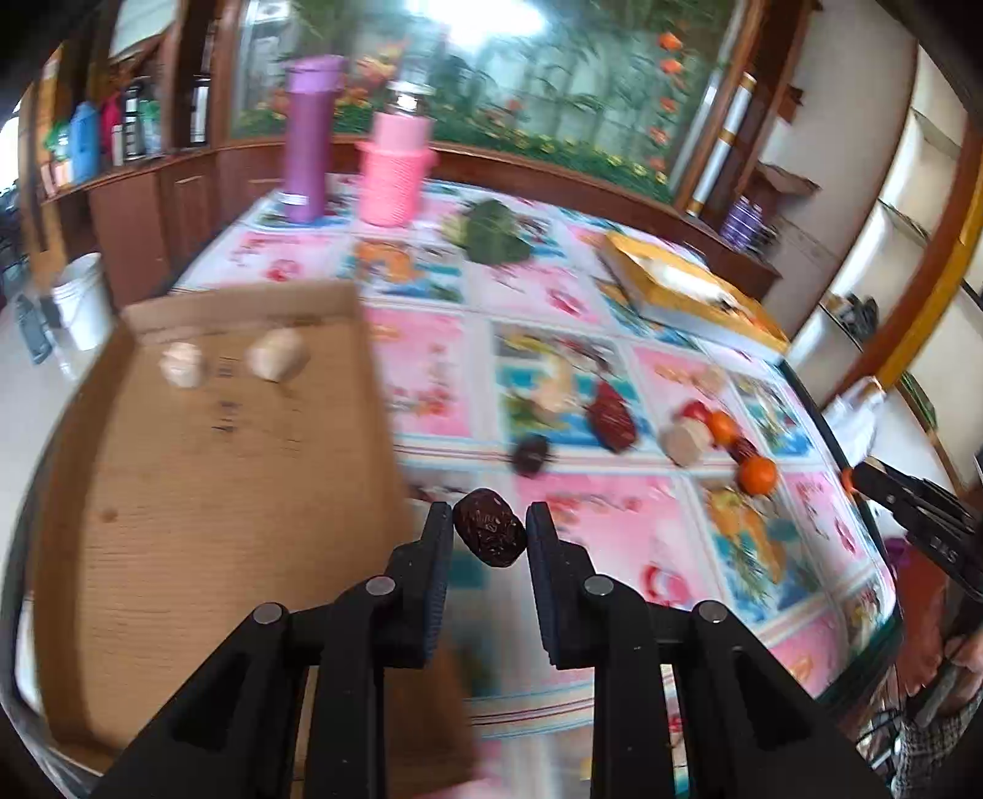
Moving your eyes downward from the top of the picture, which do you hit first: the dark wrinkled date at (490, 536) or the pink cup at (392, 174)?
the pink cup
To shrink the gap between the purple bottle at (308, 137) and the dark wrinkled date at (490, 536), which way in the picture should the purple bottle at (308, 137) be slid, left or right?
right
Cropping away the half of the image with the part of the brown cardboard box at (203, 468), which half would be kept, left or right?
right
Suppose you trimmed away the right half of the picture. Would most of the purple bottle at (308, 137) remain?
yes
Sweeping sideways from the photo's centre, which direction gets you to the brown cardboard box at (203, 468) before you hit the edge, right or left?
left
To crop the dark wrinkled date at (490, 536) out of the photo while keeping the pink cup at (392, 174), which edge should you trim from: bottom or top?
bottom
